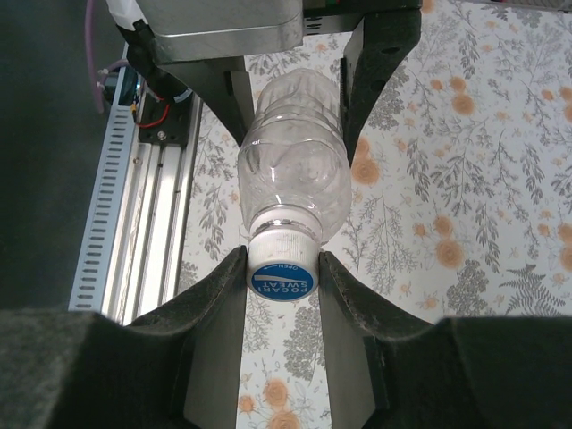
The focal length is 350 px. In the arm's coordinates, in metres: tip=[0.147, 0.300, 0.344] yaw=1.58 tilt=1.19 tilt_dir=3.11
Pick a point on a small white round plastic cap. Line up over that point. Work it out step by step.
Small white round plastic cap: pixel (282, 254)
Spot straight below the gripper: (283, 258)
Error right in the image ≈ -0.002 m
Error up in the image ≈ -0.002 m
Image right, in the arm's axes = (cos(yaw), sin(yaw)) = (cos(1.58), sin(1.58)) = (-0.009, 1.000)
Image up, in the arm's axes = (-sin(yaw), cos(yaw)) = (-1.000, -0.009)
Move = error right * image right + error up * image up = -0.002 * (-0.009, 1.000) + (-0.002) * (-1.000, -0.009) = (0.002, -0.002) m
Goal = tip + move = (0.147, 0.300) + (0.002, -0.002) = (0.149, 0.298) m
Length of the move = sqrt(0.002^2 + (-0.002)^2) = 0.003 m
Lined up before moving (within 0.02 m)? 0.003 < 0.02, so yes
